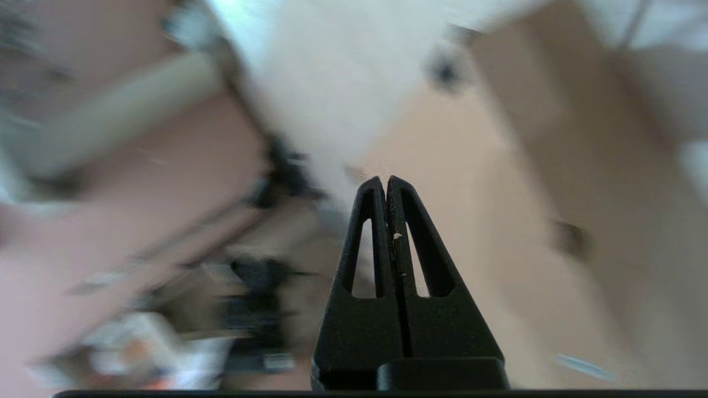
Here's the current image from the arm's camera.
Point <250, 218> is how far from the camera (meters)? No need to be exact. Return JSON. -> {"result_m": 1.55}
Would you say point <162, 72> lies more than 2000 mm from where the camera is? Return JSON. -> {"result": false}
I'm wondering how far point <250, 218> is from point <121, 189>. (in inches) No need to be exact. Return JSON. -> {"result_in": 20}
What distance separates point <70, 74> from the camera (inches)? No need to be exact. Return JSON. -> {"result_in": 54}
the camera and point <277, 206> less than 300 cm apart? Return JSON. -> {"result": true}
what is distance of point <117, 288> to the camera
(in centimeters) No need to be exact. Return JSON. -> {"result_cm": 136}
